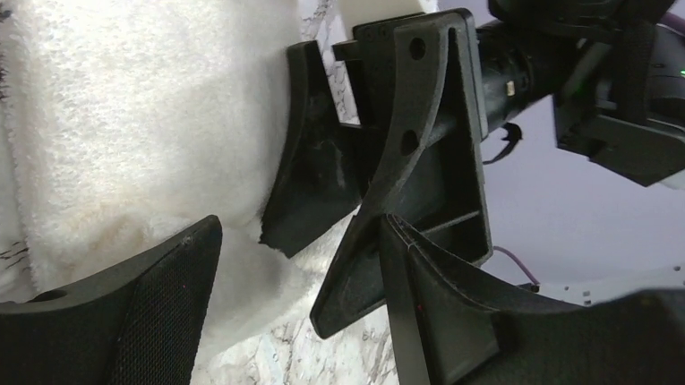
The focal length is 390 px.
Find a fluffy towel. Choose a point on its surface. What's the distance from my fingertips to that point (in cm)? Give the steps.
Where the fingertips would meet: pixel (296, 223), depth ≈ 14.9 cm
Fluffy towel: pixel (145, 40), depth ≈ 14.6 cm
Ahead = object depth - fingertip depth = 14.6 - 14.9 = -0.3 cm
Right of the fingertips ≈ -5.7 cm
Down from the fingertips ≈ -7.0 cm
Straight-line distance = √(ahead² + right² + down²) = √((-0.3)² + (-5.7)² + (-7.0)²) = 9.0 cm
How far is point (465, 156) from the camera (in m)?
0.154
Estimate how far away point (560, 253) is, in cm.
76.5
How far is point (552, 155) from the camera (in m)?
0.693
